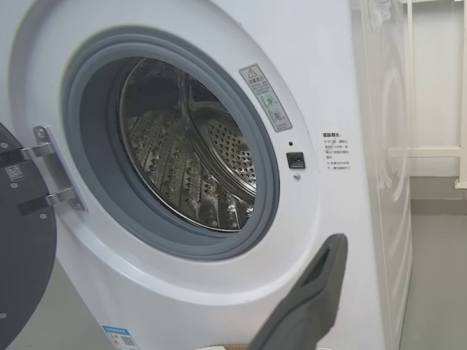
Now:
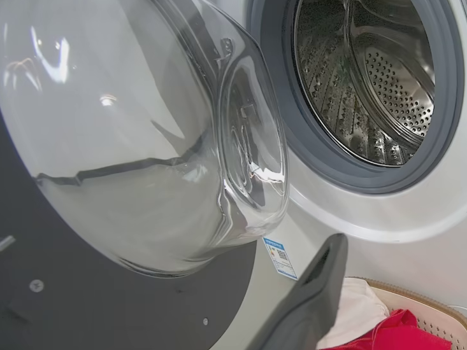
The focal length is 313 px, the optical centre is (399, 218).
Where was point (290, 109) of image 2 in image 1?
[120, 189]
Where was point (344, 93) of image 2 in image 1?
[187, 163]
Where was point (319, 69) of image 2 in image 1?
[156, 143]
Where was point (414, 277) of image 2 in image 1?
hidden
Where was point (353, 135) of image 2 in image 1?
[202, 203]
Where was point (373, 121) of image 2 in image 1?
[223, 187]
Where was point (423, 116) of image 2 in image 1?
hidden
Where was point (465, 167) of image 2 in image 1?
[293, 225]
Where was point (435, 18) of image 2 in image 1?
[242, 114]
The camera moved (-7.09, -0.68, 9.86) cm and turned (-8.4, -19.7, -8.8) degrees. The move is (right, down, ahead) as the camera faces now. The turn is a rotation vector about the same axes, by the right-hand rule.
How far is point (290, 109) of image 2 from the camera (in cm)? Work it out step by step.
Match in image 1: (120, 189)
Lens distortion: too large to triangulate
Estimated depth ≈ 53.9 cm
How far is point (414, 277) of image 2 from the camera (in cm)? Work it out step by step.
Match in image 1: hidden, so can't triangulate
Estimated depth ≈ 53.0 cm
